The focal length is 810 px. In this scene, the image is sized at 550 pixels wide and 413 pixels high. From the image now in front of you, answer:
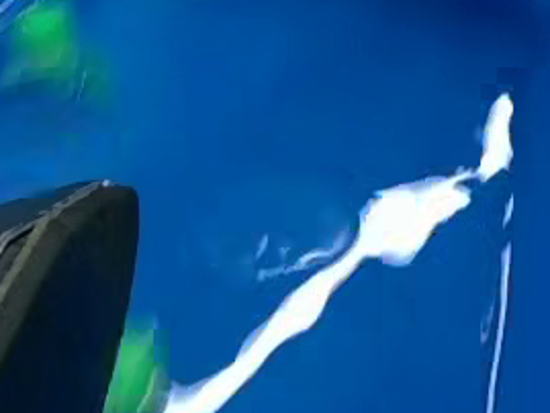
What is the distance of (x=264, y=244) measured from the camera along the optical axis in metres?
0.207

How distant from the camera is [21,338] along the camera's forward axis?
0.215ft

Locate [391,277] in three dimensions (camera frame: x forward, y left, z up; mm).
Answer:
(206, -30, -18)

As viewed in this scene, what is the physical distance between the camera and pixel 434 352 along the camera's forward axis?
19.4 cm

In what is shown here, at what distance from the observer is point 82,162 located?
21.9 cm

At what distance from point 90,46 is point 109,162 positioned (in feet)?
0.155

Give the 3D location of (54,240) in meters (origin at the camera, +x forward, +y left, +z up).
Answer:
(0.074, 0.019, -0.003)

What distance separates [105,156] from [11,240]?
151 mm

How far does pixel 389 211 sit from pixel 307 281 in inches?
1.29

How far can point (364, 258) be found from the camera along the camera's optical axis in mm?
208

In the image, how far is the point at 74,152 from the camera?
22.1cm

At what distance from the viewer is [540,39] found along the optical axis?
0.262 meters

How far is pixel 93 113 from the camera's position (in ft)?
0.757

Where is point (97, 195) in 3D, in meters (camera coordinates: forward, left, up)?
(0.088, 0.018, 0.001)

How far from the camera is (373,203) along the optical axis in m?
0.220
